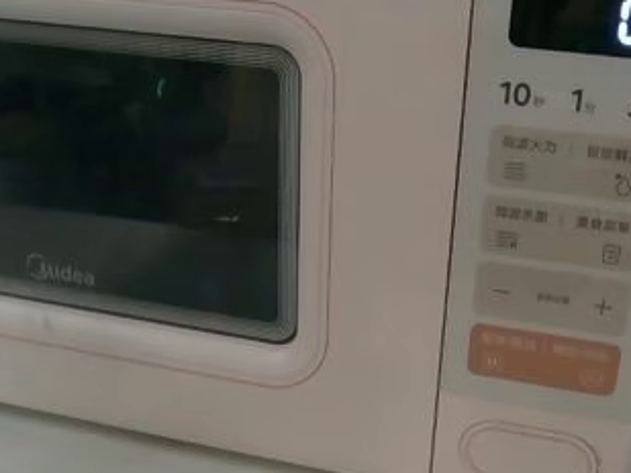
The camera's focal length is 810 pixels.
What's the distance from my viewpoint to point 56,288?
38.4 centimeters
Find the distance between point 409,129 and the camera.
29.7 centimeters
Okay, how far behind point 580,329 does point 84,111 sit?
4.9 centimeters
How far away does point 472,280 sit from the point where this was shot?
30.6 centimeters
